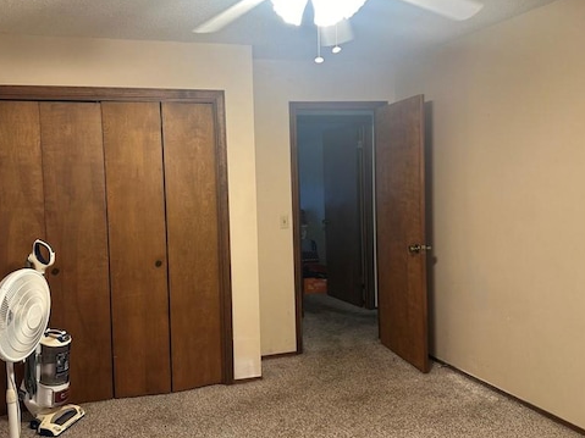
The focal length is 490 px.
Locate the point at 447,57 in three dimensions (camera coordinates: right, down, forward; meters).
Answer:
(1.02, -1.07, 3.33)

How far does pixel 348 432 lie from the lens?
265 centimetres

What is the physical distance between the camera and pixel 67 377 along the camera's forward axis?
105 inches

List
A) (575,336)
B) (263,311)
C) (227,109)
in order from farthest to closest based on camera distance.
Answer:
1. (263,311)
2. (227,109)
3. (575,336)

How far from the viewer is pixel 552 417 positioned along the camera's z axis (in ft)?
9.08

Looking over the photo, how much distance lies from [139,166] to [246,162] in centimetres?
67

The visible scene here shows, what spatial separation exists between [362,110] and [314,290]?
239 centimetres

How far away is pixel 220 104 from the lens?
3084 mm

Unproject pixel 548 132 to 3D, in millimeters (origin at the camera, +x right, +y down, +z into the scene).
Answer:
(1335, -455, 2681)

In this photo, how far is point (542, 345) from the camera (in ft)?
9.21

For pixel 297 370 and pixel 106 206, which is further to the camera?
pixel 297 370

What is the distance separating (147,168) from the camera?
296 centimetres

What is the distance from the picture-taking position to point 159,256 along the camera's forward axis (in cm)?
304

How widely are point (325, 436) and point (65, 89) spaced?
94.8 inches

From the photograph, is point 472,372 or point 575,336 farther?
point 472,372

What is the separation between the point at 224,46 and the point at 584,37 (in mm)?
1938

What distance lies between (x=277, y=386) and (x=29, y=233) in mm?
1804

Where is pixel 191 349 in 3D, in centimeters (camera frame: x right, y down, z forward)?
(-66, 84, 316)

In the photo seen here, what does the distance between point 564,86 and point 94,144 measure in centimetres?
257

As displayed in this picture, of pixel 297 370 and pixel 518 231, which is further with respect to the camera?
pixel 297 370

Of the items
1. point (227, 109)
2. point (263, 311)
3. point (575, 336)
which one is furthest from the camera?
point (263, 311)

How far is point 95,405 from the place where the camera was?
294 centimetres

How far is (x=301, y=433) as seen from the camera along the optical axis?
2629 mm
